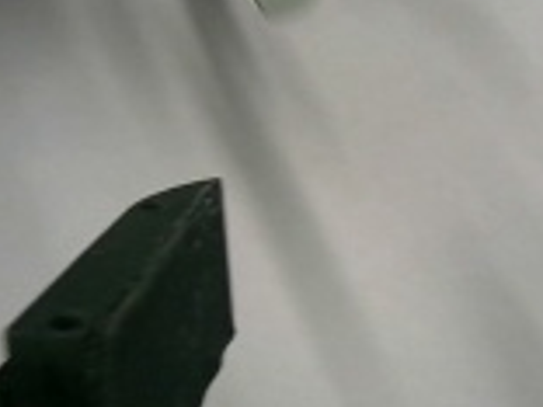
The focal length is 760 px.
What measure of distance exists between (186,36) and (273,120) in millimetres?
41

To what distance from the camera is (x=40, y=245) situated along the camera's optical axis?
20.8cm

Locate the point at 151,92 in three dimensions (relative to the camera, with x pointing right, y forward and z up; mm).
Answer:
(-32, 222, 31)

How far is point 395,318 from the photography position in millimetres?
178

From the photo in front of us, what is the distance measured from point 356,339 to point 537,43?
0.097 meters

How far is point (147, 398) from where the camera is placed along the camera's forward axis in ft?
0.246

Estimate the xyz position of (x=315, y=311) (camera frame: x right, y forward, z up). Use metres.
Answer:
(0.011, 0.183, -0.026)

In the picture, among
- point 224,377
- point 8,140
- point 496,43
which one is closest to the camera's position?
point 224,377

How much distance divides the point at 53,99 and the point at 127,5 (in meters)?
0.036

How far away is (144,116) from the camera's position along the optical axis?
0.219 m

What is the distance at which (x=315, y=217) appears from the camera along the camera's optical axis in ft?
0.637

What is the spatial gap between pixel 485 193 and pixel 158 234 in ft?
0.403

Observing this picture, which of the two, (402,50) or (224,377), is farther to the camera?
(402,50)

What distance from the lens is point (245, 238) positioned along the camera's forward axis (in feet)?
0.643

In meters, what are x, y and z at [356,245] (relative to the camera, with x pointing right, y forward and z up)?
(0.022, 0.188, -0.010)

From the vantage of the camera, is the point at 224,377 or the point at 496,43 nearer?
the point at 224,377

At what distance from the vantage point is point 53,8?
244 mm

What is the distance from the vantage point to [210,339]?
0.296ft

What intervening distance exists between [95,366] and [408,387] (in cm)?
11.7

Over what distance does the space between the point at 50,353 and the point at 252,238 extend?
12.9cm

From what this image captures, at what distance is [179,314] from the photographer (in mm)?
82

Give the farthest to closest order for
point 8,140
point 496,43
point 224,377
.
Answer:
point 8,140, point 496,43, point 224,377
